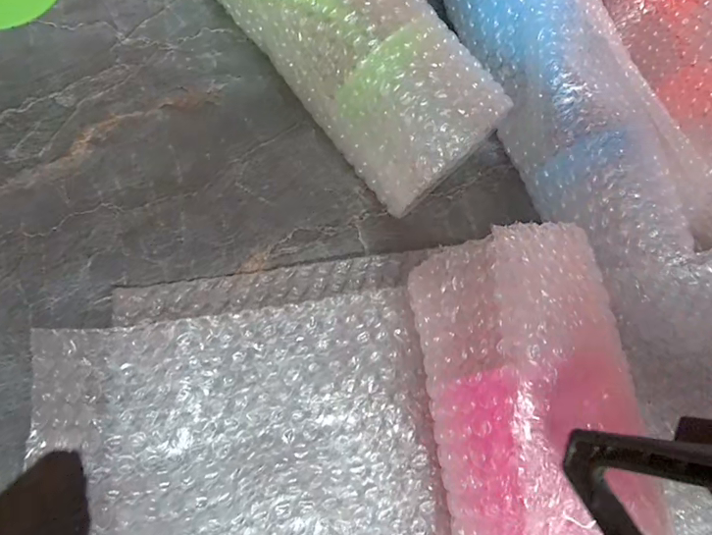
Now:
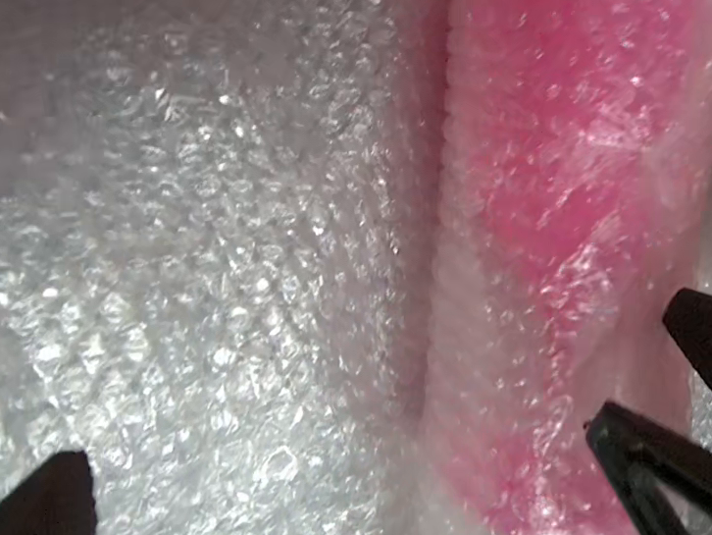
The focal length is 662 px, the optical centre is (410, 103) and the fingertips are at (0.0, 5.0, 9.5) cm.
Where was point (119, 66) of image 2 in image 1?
out of view
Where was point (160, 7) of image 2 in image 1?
[272, 489]
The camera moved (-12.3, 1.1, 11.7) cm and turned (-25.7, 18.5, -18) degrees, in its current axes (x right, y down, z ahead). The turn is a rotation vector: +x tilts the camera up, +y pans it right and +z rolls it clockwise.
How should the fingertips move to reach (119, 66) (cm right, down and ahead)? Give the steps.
Match in image 1: out of view, so can't triangulate
Depth ≈ 18.1 cm
Right of the camera = (x - centre x) · depth / focal length = (119 - 410) · 18.1 / 662 = -8.0 cm
Down from the camera = (y - centre y) · depth / focal length = (66 - 103) · 18.1 / 662 = -1.0 cm
Offset = (right, down, depth) - fingertips = (-8.0, -1.0, 18.1) - (0.0, 5.0, 9.5) = (-8.0, -6.0, 8.6) cm
Between the fingers? no
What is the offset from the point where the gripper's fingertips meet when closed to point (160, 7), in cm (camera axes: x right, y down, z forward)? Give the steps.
Match in image 1: (272, 489)
Lens distortion: small
Corrected for the turn = (272, 489) rotated by (25.7, -18.5, 18) degrees = (-13, 92)
Parallax in x = -13 - 160 = -173 px
Pixels from centre = -13 - 410 = -423 px
Depth = (focal length · move right - pixels from centre · move ahead) / parallax = (662 · (-12.3) - (-423) · 11.7) / (-173) = (-8142.6 - (-4949.1)) / (-173) = -3193.5 / (-173) = 18.5 cm
Right of the camera ≈ -7.0 cm
Down from the camera ≈ -2.5 cm
Offset = (right, down, depth) - fingertips = (-7.0, -2.5, 18.5) - (0.0, 5.0, 9.5) = (-7.0, -7.5, 9.0) cm
Between the fingers? no
